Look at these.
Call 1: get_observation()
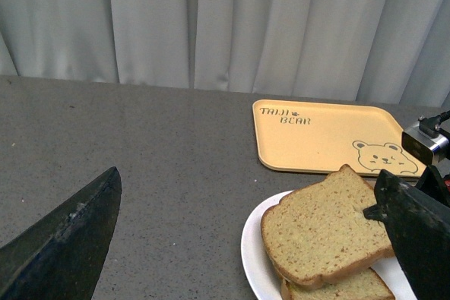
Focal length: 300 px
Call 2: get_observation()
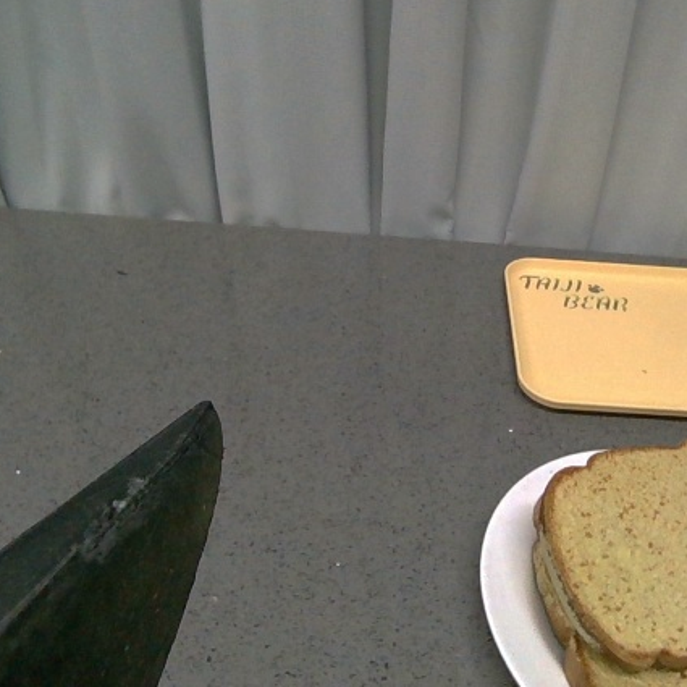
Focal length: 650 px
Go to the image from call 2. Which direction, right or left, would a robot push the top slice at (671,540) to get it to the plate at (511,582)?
left
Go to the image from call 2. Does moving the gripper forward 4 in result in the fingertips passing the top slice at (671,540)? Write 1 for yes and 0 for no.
0
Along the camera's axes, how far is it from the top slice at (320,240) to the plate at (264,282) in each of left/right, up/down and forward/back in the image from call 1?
left 2.3 in, down 1.8 in, forward 0.1 in
